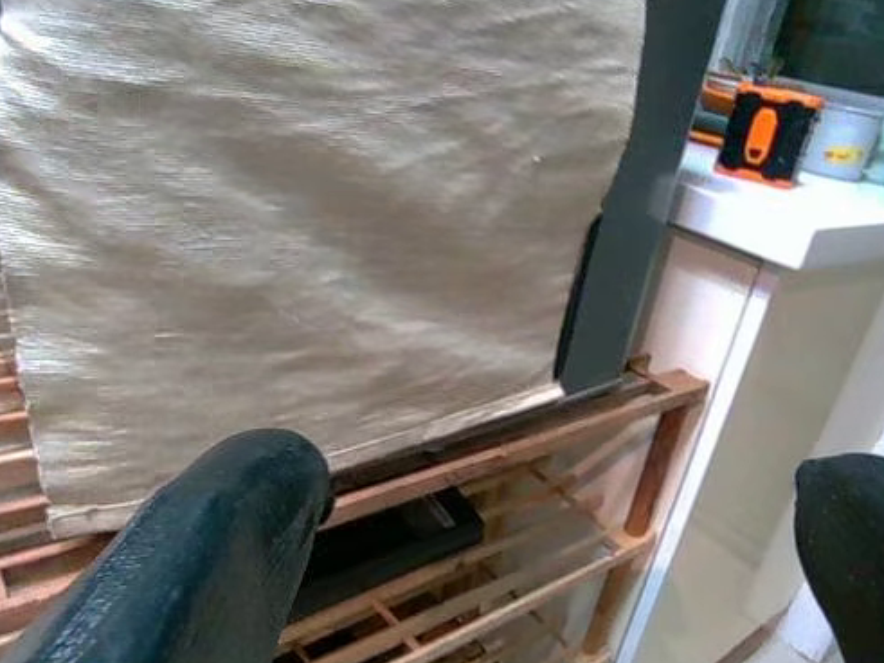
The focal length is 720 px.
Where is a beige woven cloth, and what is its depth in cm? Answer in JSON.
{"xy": [294, 204], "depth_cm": 31.3}
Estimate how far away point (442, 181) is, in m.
0.353
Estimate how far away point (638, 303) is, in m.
0.547
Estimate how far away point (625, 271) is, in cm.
51.0
